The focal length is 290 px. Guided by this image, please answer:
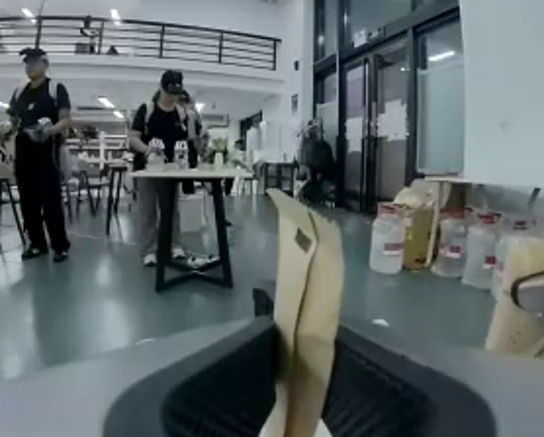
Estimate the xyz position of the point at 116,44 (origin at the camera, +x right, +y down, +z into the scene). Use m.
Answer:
(-3.488, -3.691, 5.396)

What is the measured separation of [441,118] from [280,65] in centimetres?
438.4

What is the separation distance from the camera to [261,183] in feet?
21.14

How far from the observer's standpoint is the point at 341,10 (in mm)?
4281

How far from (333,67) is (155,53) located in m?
3.75

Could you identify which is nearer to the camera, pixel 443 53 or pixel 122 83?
pixel 443 53

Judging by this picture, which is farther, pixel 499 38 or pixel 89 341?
pixel 499 38

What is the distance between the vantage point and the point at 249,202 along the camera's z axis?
536.2 centimetres

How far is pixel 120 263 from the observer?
223.2 cm

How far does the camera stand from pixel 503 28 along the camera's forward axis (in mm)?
1739

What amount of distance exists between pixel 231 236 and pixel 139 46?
4.96 meters

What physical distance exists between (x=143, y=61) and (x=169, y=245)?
4794 mm

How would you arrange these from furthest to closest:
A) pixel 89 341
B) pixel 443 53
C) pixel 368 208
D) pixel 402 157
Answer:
1. pixel 368 208
2. pixel 402 157
3. pixel 443 53
4. pixel 89 341

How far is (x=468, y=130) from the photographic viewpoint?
7.460 ft

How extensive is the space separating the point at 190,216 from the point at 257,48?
4756mm

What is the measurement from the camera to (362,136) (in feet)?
13.70

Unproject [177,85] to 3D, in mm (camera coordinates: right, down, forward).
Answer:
(-730, -984, 2033)

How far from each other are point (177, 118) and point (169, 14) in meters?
4.97

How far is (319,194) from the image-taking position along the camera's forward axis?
523.0cm

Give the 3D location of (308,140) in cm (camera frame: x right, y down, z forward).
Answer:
(61.4, -133.7, 488.0)

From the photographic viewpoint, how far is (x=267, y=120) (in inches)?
269.65

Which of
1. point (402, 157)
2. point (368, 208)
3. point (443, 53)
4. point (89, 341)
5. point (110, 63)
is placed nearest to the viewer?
point (89, 341)
